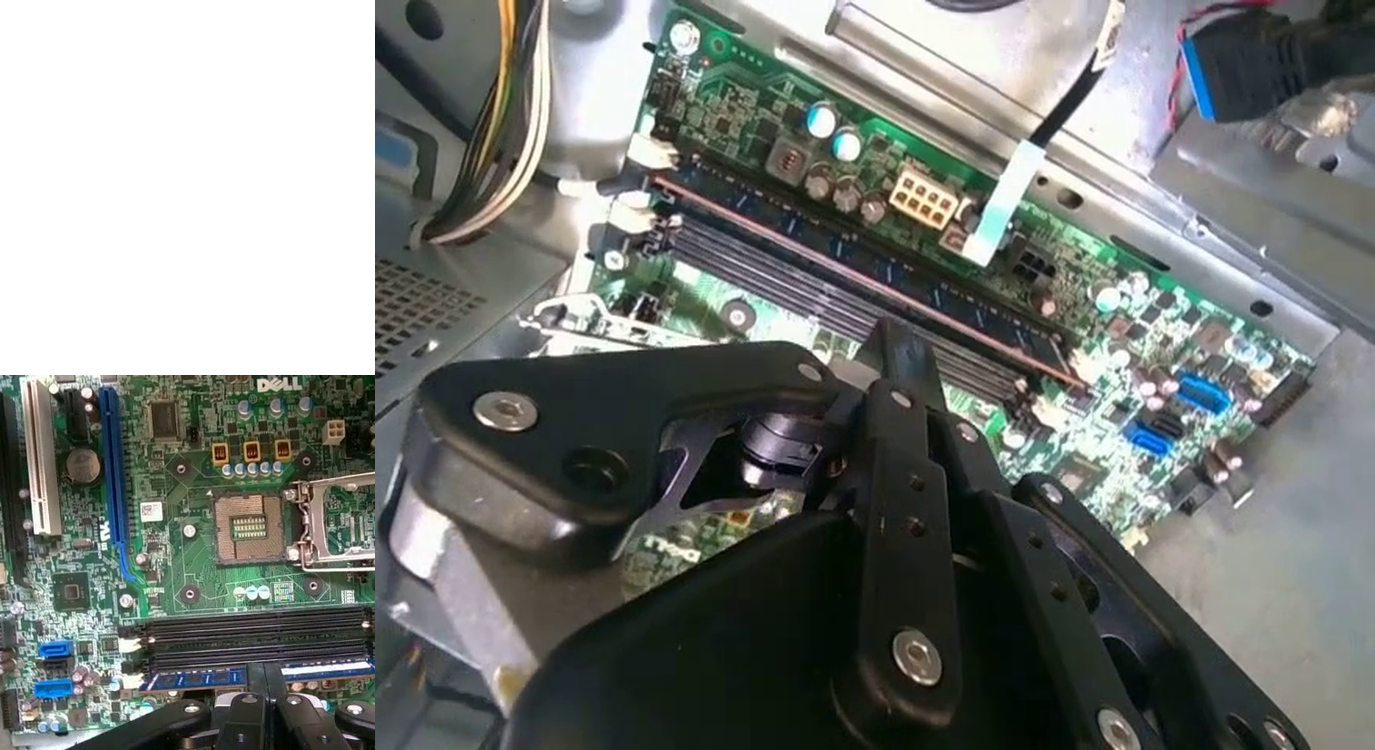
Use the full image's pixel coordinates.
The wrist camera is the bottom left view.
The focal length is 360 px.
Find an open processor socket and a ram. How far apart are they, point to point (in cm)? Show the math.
Open processor socket: pixel (251, 526), depth ≈ 21.4 cm
Ram: pixel (200, 678), depth ≈ 20.0 cm
Offset in the image plane ≈ 9.2 cm
Depth offset = 21.4 − 20.0 = 1.4 cm
Total distance = √(offset in the image plane² + depth offset²) = √(9.2² + 1.4²) = 9.3 cm
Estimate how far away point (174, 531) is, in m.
0.21
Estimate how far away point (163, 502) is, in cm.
21.4
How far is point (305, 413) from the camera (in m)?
0.21
